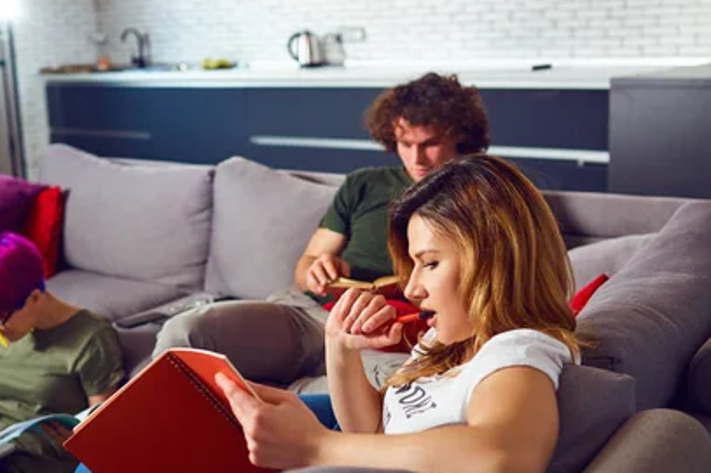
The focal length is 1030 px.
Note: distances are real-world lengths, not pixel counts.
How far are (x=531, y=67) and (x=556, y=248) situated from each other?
445 centimetres

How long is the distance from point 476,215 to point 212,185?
7.78 feet

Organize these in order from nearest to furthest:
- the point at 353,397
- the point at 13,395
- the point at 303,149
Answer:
the point at 353,397, the point at 13,395, the point at 303,149

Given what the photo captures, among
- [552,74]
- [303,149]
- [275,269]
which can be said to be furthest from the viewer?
[303,149]

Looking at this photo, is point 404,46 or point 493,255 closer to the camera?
point 493,255

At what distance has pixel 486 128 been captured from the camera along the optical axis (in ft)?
9.80

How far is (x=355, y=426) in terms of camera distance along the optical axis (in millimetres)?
1670

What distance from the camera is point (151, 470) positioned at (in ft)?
5.09

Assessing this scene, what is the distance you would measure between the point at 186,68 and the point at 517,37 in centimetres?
250

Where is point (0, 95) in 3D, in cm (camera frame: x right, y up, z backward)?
(-218, 87, -627)

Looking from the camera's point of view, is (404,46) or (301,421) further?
(404,46)

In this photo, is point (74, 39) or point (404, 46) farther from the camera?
point (74, 39)

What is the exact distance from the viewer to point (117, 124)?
284 inches

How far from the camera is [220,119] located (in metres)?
6.54

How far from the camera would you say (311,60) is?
6811mm

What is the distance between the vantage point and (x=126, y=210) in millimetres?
3869

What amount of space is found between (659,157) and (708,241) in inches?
95.2

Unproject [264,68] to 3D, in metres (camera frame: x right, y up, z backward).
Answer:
(-0.60, 1.11, -6.83)

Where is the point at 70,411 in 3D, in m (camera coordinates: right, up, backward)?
(-0.76, -0.47, -2.71)

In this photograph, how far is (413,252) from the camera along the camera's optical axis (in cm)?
157

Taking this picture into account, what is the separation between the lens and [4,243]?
2600 millimetres

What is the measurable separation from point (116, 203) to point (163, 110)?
3.08m

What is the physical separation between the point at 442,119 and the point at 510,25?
3.60 m
